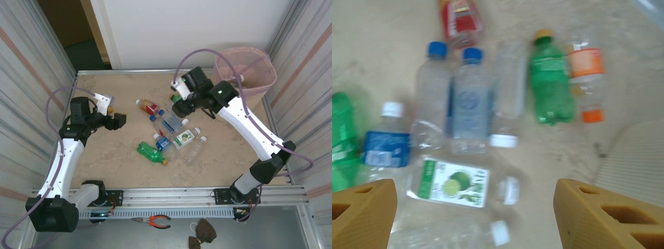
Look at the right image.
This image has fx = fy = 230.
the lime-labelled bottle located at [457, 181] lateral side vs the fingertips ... left
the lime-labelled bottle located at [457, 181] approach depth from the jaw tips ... 17.5 cm
